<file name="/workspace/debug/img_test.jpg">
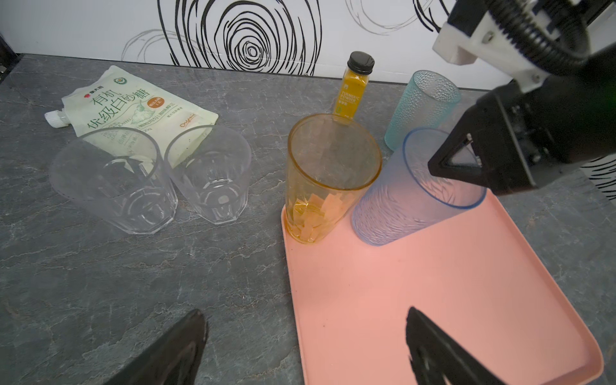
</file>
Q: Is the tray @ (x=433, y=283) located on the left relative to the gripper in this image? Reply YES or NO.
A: NO
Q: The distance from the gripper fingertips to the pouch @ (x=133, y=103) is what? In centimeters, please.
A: 41 cm
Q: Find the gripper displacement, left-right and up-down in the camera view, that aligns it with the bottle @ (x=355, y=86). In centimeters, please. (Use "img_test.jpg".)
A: right: 9 cm, then up: 8 cm
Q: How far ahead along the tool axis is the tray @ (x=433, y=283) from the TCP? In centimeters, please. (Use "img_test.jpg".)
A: 15 cm
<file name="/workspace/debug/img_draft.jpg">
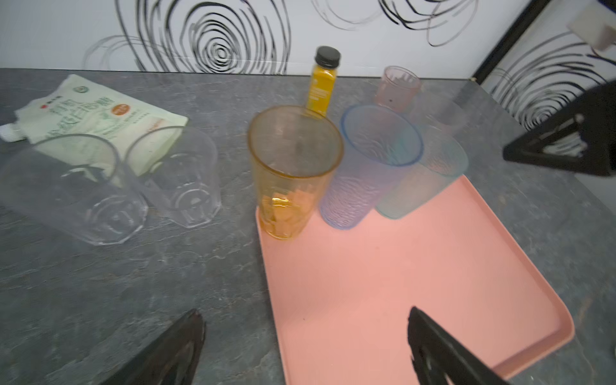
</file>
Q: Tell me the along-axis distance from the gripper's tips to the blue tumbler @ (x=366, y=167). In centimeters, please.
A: 12 cm
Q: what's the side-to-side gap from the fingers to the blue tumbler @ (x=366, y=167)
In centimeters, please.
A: right: 6 cm
